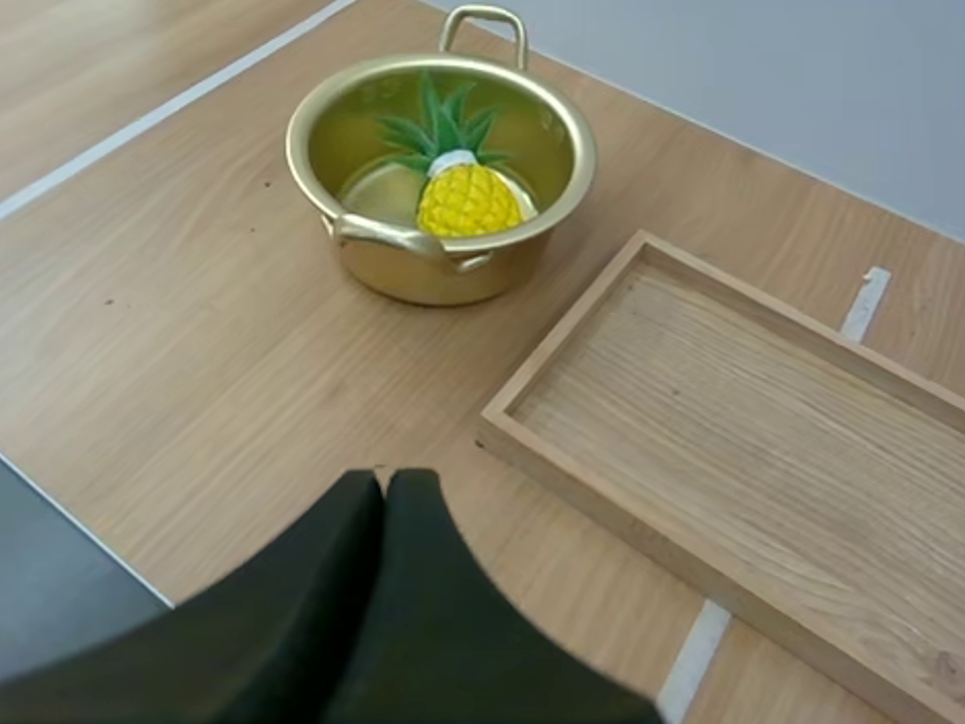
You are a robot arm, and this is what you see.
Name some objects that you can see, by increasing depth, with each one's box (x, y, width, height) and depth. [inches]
- yellow toy pineapple: [379, 72, 146, 167], 16.6 in
- gold metal pot: [286, 4, 311, 300], 18.2 in

